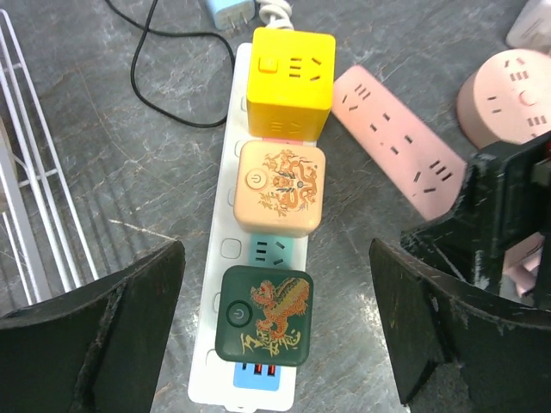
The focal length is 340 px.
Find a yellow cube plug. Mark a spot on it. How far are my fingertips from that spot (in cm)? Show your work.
Where the fingertips would meet: at (276, 250), depth ≈ 14.9 cm
Yellow cube plug: at (291, 73), depth ≈ 23.3 cm
Ahead = object depth − fingertip depth = 23.3 − 14.9 = 8.4 cm
Right of the fingertips ≈ 0.9 cm
Down from the fingertips ≈ -11.1 cm
Total distance = √(ahead² + right² + down²) = √(8.4² + 0.9² + (-11.1)²) = 13.9 cm
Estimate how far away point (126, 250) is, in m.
0.293
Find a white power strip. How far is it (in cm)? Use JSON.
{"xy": [211, 378], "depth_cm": 24.6}
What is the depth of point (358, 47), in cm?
34.0
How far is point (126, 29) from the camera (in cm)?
33.7
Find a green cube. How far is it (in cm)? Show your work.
Position in the image: (264, 311)
Edge pixels: (260, 363), (268, 268)
Span in the image = √((268 − 260)² + (363 − 268)²) = 95 px
Real span ≈ 5.5 cm
Distance = focal length × real span / span in the image = 340 × 5.5 / 95 = 19.7 cm
